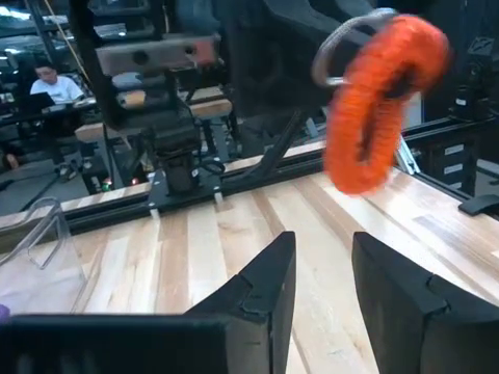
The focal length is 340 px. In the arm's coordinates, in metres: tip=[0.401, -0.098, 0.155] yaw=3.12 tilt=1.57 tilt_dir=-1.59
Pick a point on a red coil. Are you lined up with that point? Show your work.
Red coil: at (383, 104)
Where the gripper would land, going straight down: below the image
Gap right in the image ~ 0.026 m
Gap up in the image ~ 0.010 m
Image right, in the arm's axes = (cos(yaw), sin(yaw)) = (cos(3.12), sin(3.12)) = (-1.000, 0.022)
Image up, in the arm's axes = (-sin(yaw), cos(yaw)) = (-0.022, -1.000)
Move = gap right * image right + gap up * image up = 0.026 * (-1.000, 0.022) + 0.010 * (-0.022, -1.000) = (-0.026, -0.009) m
Goal = tip + move = (0.401, -0.098) + (-0.026, -0.009) = (0.375, -0.107) m
Length of the move = sqrt((-0.026)**2 + (-0.009)**2) = 0.028 m
Lined up (within 0.02 m)? 0.028 >= 0.02, so no
